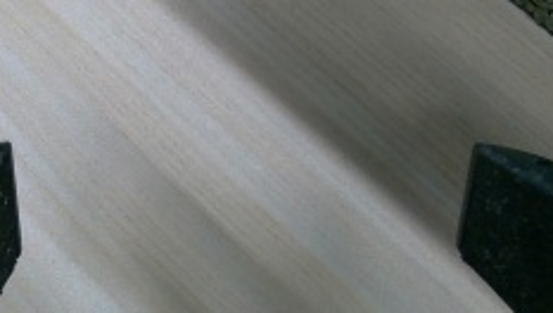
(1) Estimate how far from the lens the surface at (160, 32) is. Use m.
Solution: 0.134 metres
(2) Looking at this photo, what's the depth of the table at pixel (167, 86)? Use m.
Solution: 0.133 metres
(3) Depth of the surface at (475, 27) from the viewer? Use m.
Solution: 0.142 metres
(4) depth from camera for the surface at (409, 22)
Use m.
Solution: 0.141 metres
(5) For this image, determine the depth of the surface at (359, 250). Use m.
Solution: 0.134 metres
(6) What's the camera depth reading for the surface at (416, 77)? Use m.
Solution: 0.140 metres
